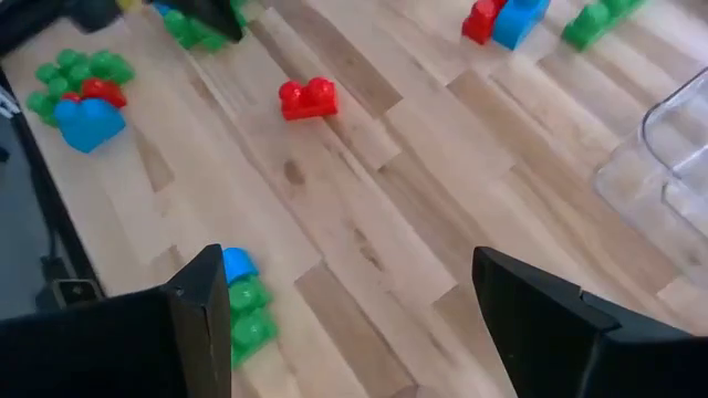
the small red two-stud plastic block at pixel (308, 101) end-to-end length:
6cm
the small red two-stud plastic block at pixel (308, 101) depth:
40cm
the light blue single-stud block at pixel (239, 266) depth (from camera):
35cm
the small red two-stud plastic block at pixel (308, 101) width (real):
3cm
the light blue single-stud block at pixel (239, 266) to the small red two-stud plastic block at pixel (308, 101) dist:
19cm
